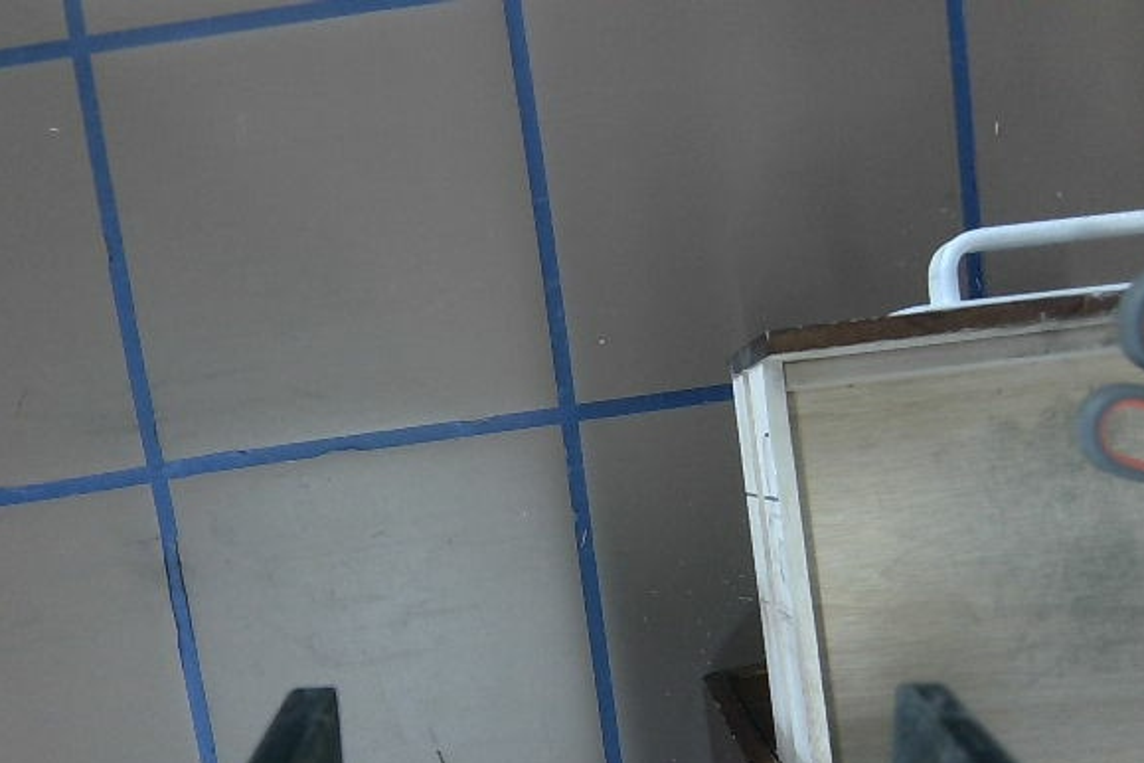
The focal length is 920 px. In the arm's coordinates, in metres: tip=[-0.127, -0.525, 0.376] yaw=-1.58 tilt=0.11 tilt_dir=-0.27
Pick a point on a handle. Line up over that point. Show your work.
Handle: pixel (1129, 222)
Spot straight below the gripper: (565, 474)
Gap right in the picture ≈ 0.231 m
Gap up in the picture ≈ 0.117 m
Picture right, in the arm's axes = (cos(yaw), sin(yaw)) = (cos(-1.58), sin(-1.58)) = (-0.009, -1.000)
Picture up, in the arm's axes = (-sin(yaw), cos(yaw)) = (1.000, -0.009)
Move = gap right × picture right + gap up × picture up = 0.231 × (-0.009, -1.000) + 0.117 × (1.000, -0.009) = (0.115, -0.232) m
Target = tip + move = (-0.127, -0.525) + (0.115, -0.232) = (-0.012, -0.757) m
Length of the move = √(0.115² + (-0.232)²) = 0.259 m
Lined up to begin with (within 0.02 m)? 0.259 ≥ 0.02, so no
